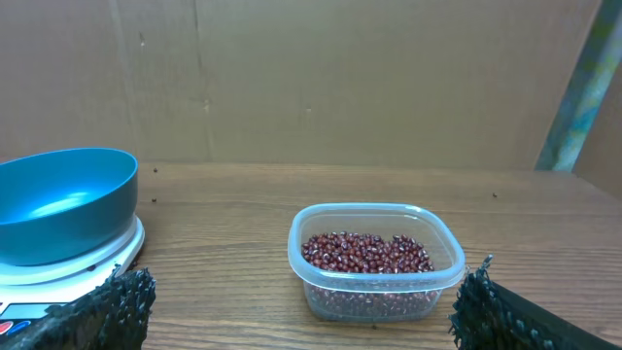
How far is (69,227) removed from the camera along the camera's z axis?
0.933ft

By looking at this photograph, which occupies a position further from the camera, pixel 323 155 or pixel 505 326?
pixel 323 155

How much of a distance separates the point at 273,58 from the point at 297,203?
0.836 feet

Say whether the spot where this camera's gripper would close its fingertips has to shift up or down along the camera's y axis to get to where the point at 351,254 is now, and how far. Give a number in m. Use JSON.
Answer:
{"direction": "down", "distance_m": 0.046}

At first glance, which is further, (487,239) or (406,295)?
(487,239)

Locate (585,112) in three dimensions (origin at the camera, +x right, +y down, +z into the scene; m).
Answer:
(0.521, -0.115, 0.588)

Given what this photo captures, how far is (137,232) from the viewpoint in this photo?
374mm

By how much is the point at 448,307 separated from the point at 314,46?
1.432ft

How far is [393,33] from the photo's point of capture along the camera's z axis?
52.9 centimetres

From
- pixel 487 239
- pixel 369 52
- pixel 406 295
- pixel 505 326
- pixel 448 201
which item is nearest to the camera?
pixel 505 326

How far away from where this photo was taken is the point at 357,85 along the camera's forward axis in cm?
56.6

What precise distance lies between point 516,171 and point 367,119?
0.32 metres

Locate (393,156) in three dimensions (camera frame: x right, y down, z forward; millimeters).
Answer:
(168, -34, 627)

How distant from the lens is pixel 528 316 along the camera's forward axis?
0.227 ft

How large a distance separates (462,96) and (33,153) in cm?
83.2

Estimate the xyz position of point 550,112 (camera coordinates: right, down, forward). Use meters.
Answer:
(0.456, -0.115, 0.589)

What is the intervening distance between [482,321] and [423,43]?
0.54 m

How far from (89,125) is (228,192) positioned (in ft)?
1.04

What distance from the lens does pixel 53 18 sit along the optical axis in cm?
51.6

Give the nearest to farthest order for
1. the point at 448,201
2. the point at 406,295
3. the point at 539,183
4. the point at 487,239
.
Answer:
the point at 406,295 < the point at 487,239 < the point at 448,201 < the point at 539,183

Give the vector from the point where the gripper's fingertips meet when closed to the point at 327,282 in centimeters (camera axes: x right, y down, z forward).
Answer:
(1.5, 5.3, 15.9)

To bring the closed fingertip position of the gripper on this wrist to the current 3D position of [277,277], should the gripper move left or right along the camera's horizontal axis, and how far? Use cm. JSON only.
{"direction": "left", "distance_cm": 3.4}

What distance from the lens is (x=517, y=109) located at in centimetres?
58.6

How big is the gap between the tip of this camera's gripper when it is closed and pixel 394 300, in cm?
20.8

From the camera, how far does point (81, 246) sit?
0.30 metres

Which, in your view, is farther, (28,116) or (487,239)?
(28,116)

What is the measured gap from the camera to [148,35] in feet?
1.73
